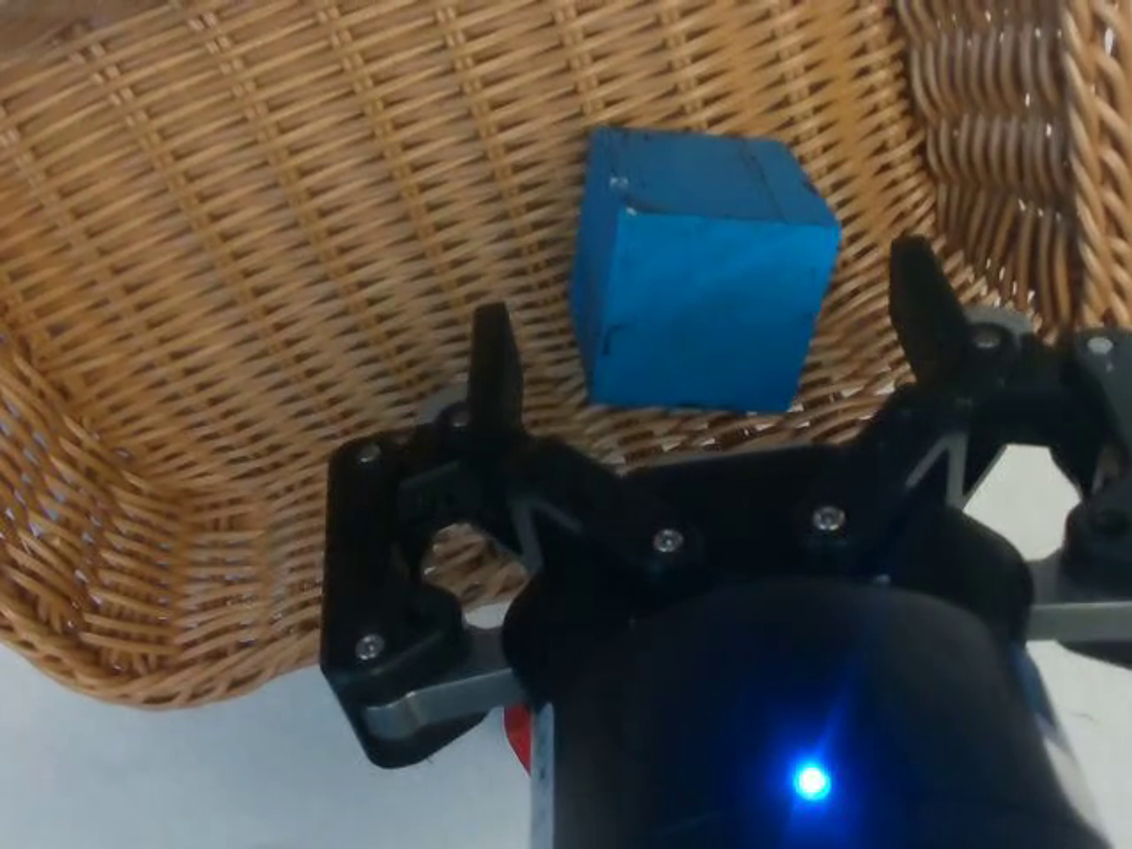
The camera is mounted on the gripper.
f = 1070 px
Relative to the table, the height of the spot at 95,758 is 0.0 cm.
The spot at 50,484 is 3.0 cm above the table.
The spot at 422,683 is 17.2 cm above the table.
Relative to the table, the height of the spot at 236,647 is 5.1 cm.
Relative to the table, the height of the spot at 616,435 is 2.0 cm.
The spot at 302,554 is 3.1 cm above the table.
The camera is 27.5 cm above the table.
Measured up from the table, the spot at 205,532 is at 1.7 cm.
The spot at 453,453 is 13.0 cm above the table.
